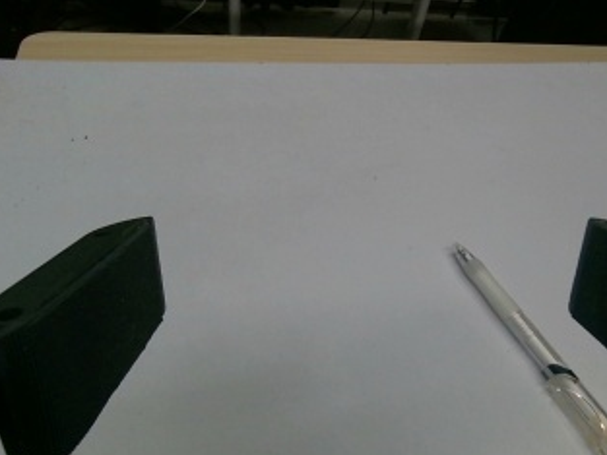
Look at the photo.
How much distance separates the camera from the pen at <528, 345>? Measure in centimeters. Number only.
20.9
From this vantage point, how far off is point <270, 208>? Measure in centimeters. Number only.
26.2
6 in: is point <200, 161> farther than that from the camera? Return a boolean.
True
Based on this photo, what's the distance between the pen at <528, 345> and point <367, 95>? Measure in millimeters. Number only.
247
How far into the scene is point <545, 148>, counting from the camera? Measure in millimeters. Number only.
349
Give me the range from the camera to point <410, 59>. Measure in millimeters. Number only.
457
